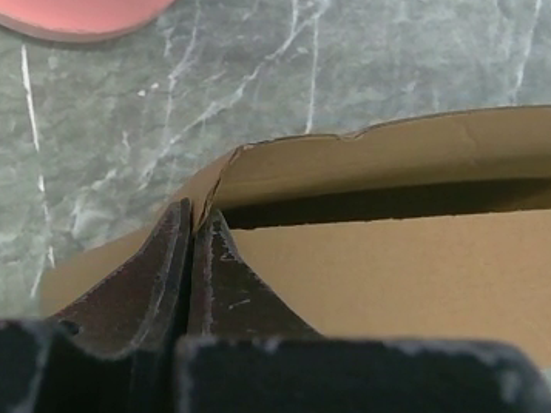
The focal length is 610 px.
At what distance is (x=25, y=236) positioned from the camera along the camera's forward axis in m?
0.327

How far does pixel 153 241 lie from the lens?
4.51 inches

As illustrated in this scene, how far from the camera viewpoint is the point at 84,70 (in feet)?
1.159

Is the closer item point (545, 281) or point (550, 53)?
point (545, 281)

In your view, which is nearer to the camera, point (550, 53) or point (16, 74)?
point (16, 74)

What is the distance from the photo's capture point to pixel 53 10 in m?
0.319

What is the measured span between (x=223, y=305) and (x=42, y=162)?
0.282m

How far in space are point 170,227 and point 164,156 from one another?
10.19 inches

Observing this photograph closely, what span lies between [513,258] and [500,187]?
8.6 centimetres

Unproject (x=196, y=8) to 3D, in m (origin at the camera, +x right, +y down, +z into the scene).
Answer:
(-0.054, -0.135, 0.399)

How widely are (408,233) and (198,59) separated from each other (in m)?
0.232

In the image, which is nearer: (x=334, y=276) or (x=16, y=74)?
(x=334, y=276)

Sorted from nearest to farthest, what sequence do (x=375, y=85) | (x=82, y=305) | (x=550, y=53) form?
(x=82, y=305)
(x=375, y=85)
(x=550, y=53)

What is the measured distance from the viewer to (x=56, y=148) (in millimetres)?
340

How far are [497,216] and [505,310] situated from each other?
1.38 inches

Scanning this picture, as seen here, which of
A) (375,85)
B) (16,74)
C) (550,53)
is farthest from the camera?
(550,53)

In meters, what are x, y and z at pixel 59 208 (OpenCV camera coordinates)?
(-0.124, 0.001, 0.338)

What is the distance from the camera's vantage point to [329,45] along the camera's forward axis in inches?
17.94

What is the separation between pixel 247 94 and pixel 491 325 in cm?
23.7

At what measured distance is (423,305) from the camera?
0.714ft

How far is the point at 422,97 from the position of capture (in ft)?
1.642

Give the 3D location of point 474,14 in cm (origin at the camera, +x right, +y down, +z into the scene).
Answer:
(18.0, -17.4, 54.8)

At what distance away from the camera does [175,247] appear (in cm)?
11.1
